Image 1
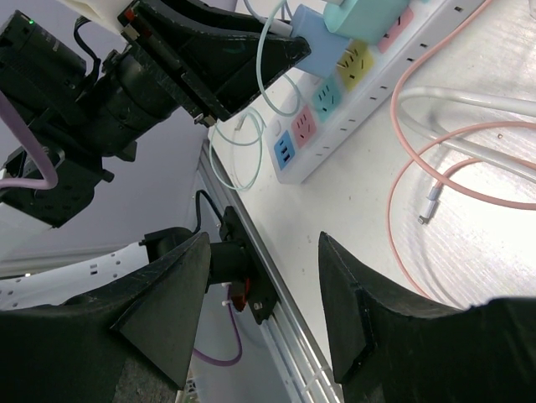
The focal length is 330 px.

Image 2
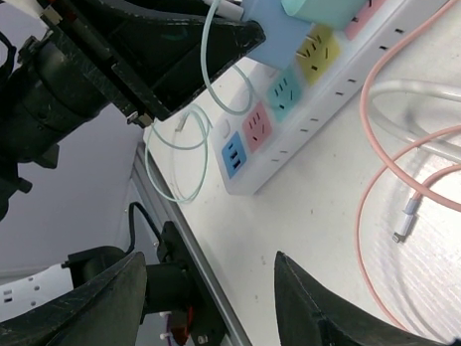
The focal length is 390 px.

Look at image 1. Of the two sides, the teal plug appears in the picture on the right.
